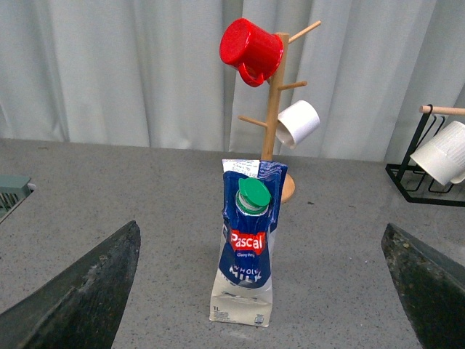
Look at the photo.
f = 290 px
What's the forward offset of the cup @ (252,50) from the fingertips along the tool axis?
362 mm

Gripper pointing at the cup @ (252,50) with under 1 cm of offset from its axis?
no

